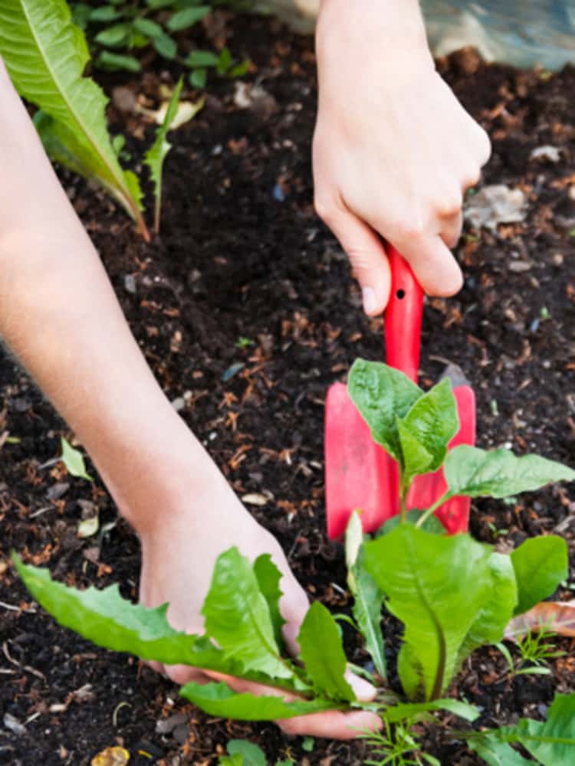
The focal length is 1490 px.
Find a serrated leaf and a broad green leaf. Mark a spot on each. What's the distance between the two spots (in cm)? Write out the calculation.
Serrated leaf: at (431, 598), depth: about 65.1 cm
Broad green leaf: at (116, 620), depth: about 65.0 cm
Offset in the image plane: about 13.7 cm
Depth offset = 65.1 - 65.0 = 0.1 cm
Straight-line distance = sqrt(offset in the image plane^2 + depth offset^2) = sqrt(13.7^2 + 0.1^2) = 13.7 cm
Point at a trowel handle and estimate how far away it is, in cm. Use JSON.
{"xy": [403, 316], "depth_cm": 84.4}
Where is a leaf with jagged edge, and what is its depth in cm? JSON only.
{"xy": [250, 704], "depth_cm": 63.8}
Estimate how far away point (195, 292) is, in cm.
100.3
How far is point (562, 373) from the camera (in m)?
0.956
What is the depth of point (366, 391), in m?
0.774
